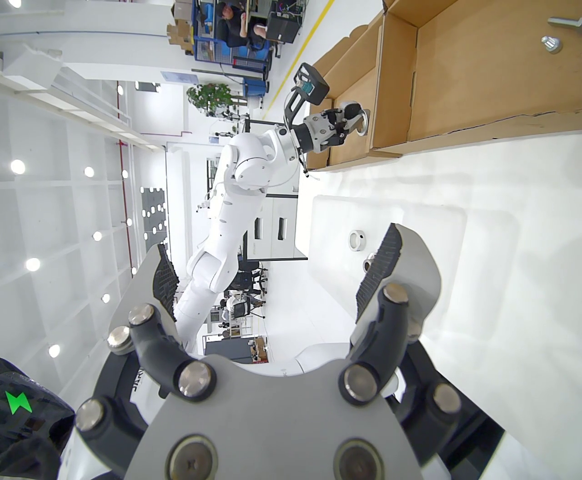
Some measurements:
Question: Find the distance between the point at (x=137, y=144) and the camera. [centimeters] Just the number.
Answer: 552

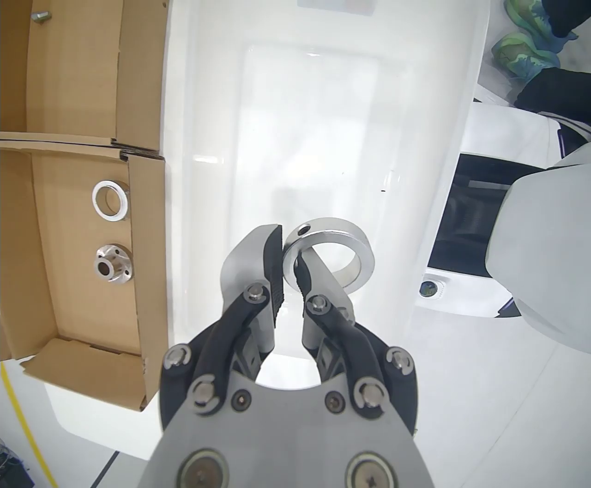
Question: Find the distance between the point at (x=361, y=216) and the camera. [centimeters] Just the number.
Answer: 26

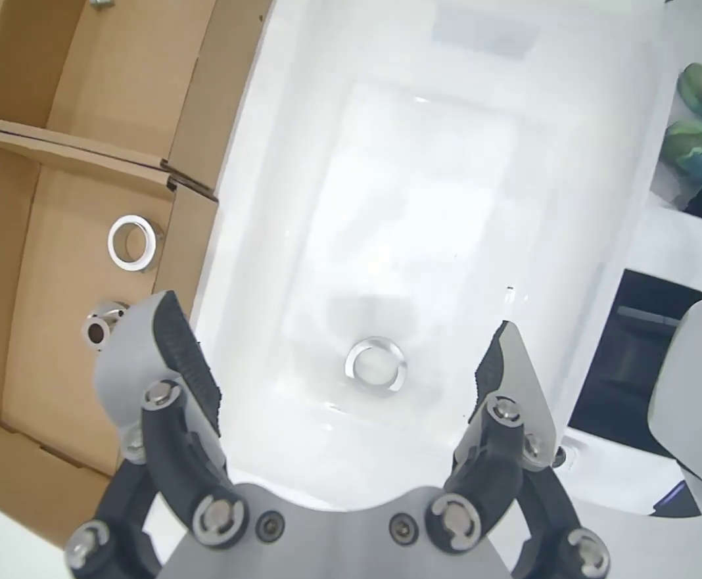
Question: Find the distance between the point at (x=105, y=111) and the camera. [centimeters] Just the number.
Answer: 29

